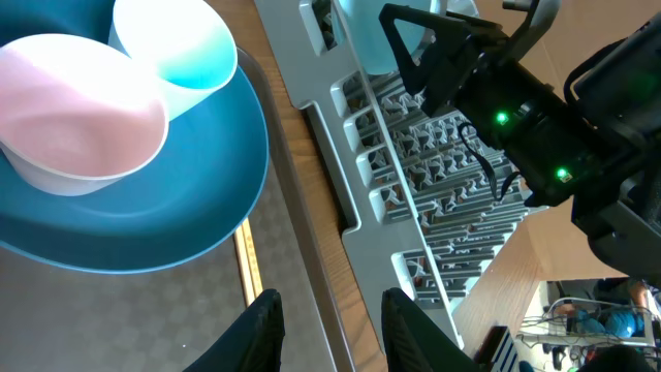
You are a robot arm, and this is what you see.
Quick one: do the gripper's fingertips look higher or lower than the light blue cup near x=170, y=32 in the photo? Lower.
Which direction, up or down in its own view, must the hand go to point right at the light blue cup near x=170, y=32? Up.
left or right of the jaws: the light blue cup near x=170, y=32 Left.
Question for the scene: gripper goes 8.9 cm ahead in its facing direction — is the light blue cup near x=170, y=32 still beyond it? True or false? True.
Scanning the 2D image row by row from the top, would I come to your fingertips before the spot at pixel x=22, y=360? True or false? True.
